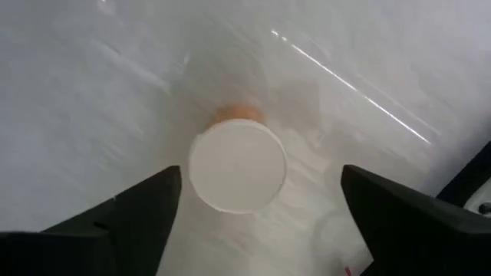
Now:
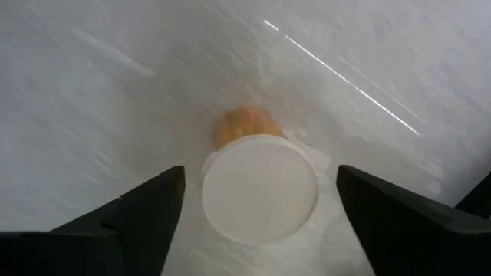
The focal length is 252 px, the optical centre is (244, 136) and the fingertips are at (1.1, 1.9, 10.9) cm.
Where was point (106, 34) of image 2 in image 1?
[130, 51]
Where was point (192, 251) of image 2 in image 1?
[194, 238]
